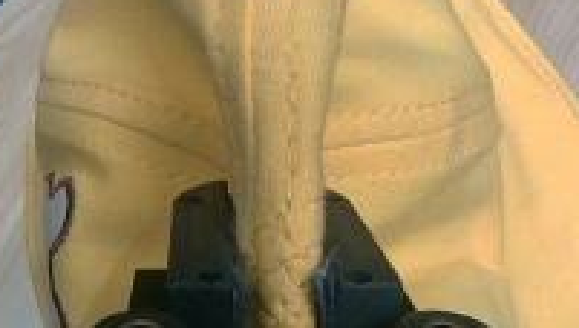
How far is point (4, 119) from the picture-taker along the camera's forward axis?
0.450 meters

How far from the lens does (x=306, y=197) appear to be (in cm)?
8.6

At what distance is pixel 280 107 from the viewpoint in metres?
0.085

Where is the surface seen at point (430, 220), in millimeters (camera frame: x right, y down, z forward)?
(32, 13, 153)

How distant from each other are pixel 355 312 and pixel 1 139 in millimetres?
428

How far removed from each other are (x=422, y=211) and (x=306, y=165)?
71 mm

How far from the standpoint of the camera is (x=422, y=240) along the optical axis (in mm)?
152

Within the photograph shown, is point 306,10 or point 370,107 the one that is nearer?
point 306,10

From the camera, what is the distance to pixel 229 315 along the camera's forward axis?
0.259 feet

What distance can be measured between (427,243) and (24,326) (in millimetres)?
331

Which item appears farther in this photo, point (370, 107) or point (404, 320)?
point (370, 107)

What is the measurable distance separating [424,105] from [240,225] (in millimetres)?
73

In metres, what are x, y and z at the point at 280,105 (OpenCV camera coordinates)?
(-0.001, -0.008, 0.085)

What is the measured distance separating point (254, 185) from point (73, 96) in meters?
0.074

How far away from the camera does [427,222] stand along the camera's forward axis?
0.152 meters

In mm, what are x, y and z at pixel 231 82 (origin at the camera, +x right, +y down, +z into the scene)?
(-8, -11, 86)

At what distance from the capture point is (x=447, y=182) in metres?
0.153

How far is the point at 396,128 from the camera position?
0.467 ft

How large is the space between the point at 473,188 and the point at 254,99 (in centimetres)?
9.4

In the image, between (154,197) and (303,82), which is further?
(154,197)

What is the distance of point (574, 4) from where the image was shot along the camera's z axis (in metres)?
0.480
